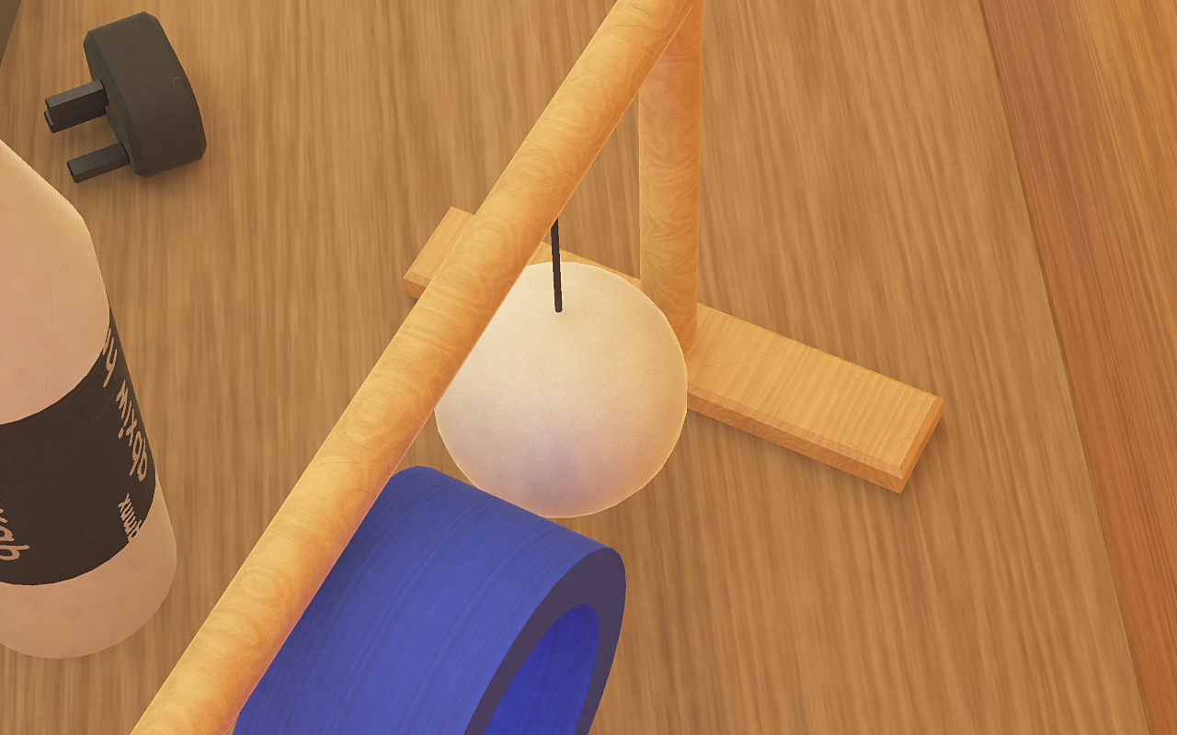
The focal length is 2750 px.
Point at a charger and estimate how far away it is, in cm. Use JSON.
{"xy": [132, 102], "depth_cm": 82.1}
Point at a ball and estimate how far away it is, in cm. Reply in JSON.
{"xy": [567, 394], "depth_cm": 68.5}
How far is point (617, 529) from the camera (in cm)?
77.4
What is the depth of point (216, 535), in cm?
77.6
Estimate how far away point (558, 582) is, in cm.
59.8
